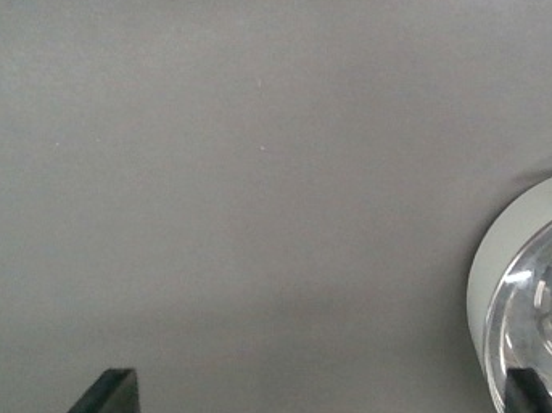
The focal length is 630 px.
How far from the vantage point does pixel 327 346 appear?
2.024 ft

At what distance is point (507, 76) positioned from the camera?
534 mm

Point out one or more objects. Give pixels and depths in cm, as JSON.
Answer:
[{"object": "grey pot", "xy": [507, 257], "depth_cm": 45.4}]

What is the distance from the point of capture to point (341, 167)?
1.908 ft

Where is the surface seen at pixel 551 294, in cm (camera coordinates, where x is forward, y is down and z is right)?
(52.3, 7.8, 24.0)

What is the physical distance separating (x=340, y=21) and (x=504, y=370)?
0.33 meters

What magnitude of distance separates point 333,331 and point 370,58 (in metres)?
0.27

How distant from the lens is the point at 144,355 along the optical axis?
25.95 inches

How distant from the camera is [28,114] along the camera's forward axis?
0.64 meters

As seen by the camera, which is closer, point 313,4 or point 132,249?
point 313,4

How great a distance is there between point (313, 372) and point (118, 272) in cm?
21.8

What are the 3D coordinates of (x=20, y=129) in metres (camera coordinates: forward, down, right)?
(0.642, -0.077, -0.250)

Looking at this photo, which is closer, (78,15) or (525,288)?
(525,288)

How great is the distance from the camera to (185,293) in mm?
637

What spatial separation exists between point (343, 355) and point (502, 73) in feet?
1.02

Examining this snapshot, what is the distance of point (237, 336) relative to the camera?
635 millimetres

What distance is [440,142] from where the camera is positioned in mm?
558
